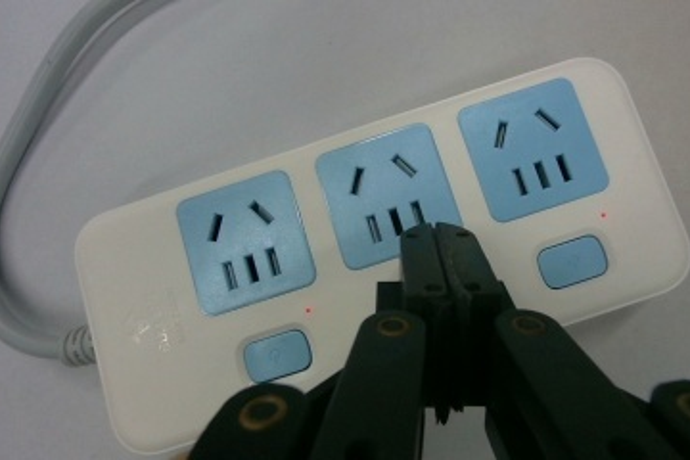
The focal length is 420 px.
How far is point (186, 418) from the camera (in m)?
0.111
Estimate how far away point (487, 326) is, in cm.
7.3
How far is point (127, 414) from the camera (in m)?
0.112
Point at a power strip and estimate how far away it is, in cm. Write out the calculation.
Position in the image: (232, 267)
Edge pixels: (95, 343), (657, 164)
Size in pixels = sqrt((657 - 95)^2 + (343 - 164)^2) = 590 px
Real size ≈ 16.3 cm
Distance from the camera = focal length * real size / size in pixels = 420 * 16.3 / 590 = 11.6 cm
